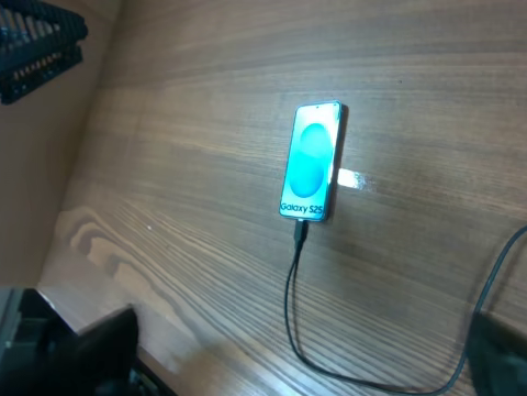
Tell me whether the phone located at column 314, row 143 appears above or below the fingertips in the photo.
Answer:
Above.
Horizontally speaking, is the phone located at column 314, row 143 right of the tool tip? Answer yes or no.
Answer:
Yes.
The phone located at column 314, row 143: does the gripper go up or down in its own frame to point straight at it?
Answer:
Down.
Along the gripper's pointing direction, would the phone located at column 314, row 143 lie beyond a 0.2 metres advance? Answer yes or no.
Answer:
Yes.
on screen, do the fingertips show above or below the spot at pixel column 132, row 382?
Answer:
Above.
